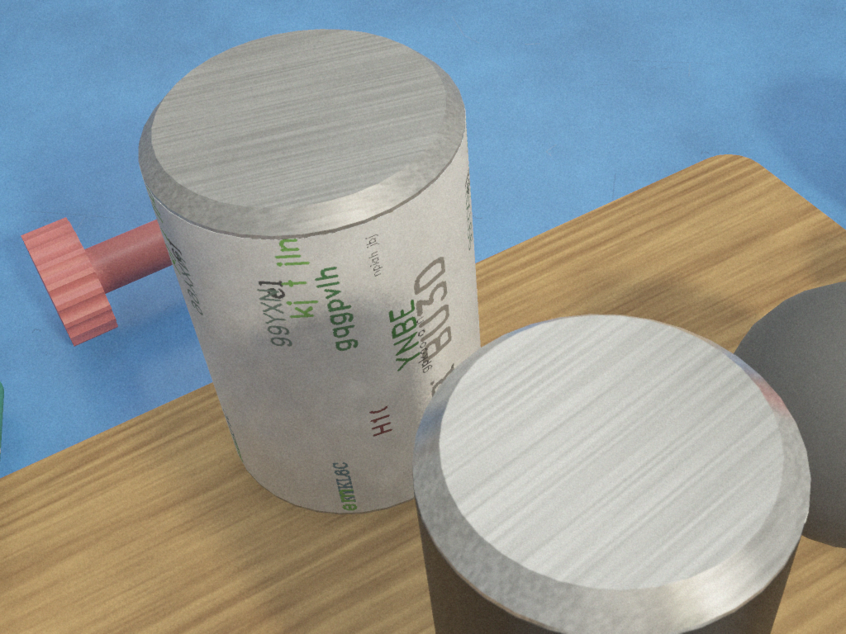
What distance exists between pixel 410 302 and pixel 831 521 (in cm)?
10.9

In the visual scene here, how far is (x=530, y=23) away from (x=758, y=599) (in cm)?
36.3

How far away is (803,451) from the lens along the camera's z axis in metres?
0.145

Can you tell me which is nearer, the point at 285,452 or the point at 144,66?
the point at 285,452

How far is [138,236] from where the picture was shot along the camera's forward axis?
1.134ft

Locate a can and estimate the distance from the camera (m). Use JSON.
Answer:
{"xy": [320, 253], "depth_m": 0.224}

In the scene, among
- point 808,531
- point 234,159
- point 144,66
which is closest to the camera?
point 234,159

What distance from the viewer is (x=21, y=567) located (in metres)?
0.296

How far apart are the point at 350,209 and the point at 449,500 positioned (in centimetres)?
9.4

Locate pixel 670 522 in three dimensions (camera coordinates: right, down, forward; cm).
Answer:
(3.1, 2.6, 13.5)

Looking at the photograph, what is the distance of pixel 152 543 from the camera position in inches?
11.72

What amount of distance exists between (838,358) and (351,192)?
114mm

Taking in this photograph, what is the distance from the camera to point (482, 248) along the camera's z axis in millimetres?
368

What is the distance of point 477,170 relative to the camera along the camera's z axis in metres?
0.397

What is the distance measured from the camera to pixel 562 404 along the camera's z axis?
0.149 m

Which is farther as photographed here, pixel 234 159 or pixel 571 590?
pixel 234 159

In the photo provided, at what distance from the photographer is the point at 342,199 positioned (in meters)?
0.221

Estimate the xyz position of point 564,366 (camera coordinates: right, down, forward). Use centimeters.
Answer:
(2.0, 0.7, 15.4)
